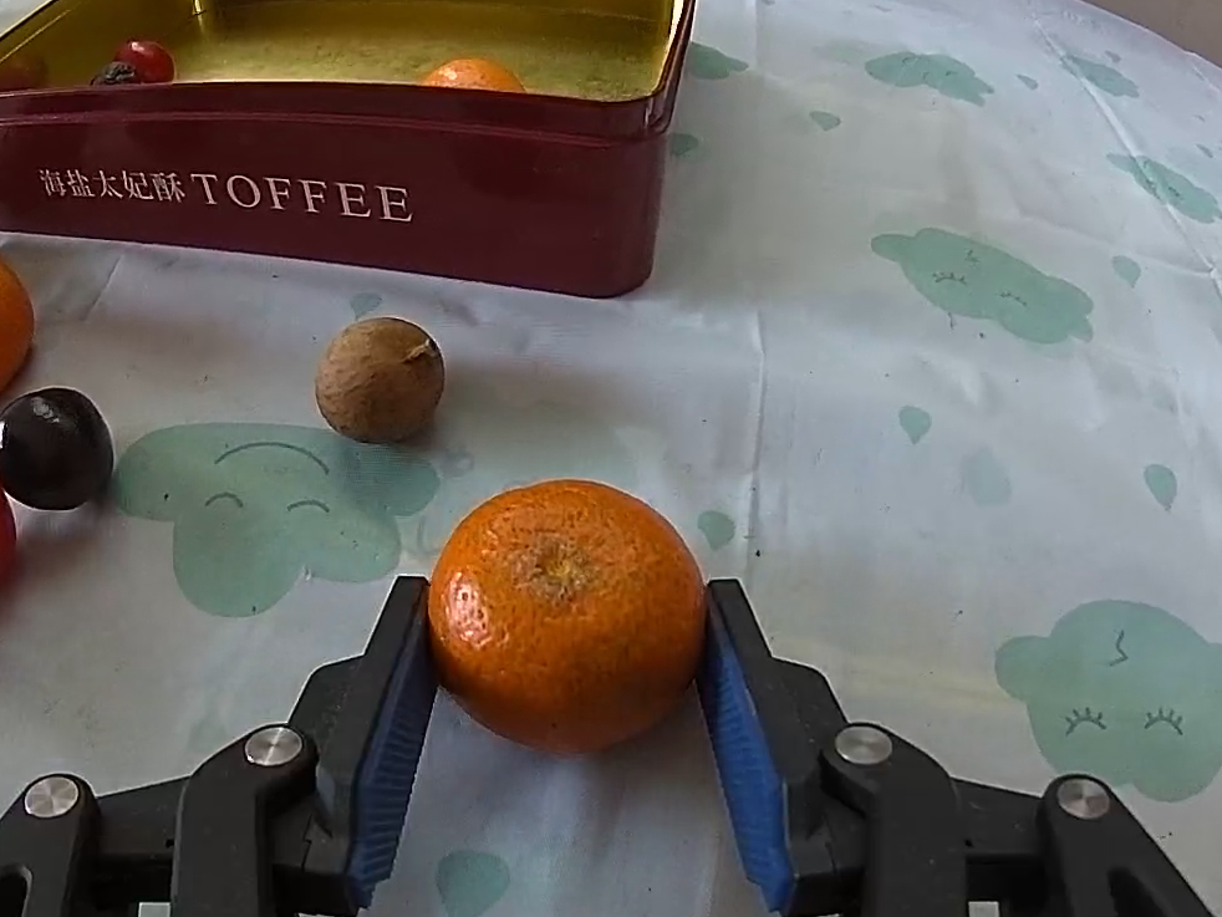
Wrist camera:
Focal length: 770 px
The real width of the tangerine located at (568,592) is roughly 1.5 inches.
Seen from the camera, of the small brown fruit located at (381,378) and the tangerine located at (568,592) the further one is the small brown fruit.
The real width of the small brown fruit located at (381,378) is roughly 1.0 inches.
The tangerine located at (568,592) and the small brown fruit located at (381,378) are 2.4 inches apart.
